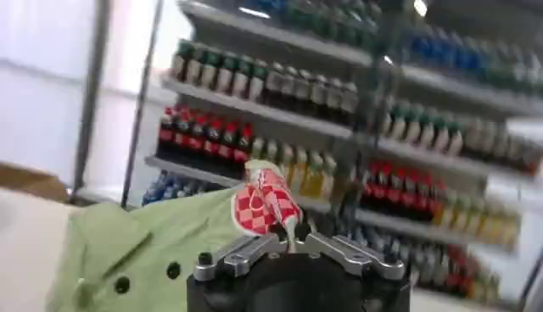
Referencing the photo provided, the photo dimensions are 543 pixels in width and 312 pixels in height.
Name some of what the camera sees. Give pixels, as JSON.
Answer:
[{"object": "shirt", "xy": [161, 247]}]

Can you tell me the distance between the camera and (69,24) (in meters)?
1.747

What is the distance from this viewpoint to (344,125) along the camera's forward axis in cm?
133.8

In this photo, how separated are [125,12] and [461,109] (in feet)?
6.932

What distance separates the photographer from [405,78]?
1302mm

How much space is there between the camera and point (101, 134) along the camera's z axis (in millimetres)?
1888

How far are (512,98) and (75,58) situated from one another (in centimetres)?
247.9

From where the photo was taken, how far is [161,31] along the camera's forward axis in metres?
1.677

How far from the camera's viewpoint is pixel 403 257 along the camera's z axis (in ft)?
4.482

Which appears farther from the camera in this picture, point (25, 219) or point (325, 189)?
point (325, 189)

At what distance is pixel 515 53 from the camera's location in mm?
1342

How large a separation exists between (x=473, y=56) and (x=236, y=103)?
112.7 centimetres

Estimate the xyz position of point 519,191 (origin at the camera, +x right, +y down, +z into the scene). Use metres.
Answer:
(1.753, 0.224, 1.968)

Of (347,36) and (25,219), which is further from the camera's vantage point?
(347,36)

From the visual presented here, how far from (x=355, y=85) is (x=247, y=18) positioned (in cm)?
61.5

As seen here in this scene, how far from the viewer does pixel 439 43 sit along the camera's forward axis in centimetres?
128.7

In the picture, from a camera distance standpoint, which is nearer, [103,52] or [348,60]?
[348,60]

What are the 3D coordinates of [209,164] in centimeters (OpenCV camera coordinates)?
(-29.2, 2.5, 131.4)
